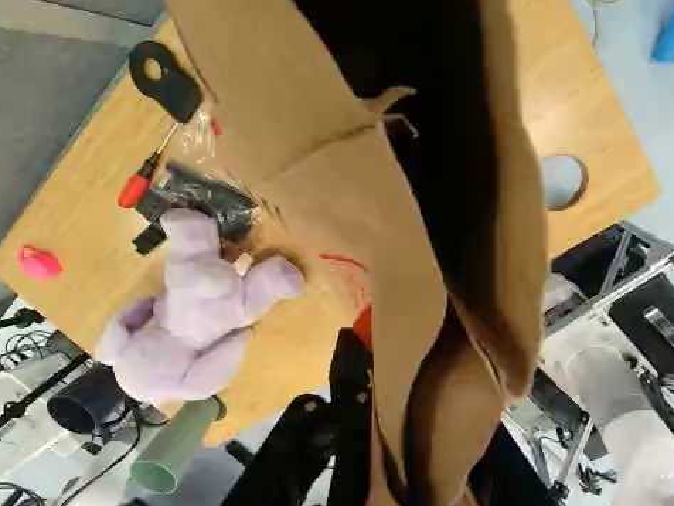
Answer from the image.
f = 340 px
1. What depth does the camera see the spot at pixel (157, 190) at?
From the viewpoint of this photo, the spot at pixel (157, 190) is 59.3 centimetres away.
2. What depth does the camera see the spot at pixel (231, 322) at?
From the viewpoint of this photo, the spot at pixel (231, 322) is 56.3 centimetres away.
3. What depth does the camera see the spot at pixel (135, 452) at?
From the viewpoint of this photo, the spot at pixel (135, 452) is 104.6 centimetres away.
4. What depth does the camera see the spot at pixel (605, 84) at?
From the viewpoint of this photo, the spot at pixel (605, 84) is 38.8 centimetres away.
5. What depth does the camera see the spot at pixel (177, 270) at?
From the viewpoint of this photo, the spot at pixel (177, 270) is 54.0 centimetres away.
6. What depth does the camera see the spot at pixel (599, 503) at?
From the viewpoint of this photo, the spot at pixel (599, 503) is 137.9 centimetres away.
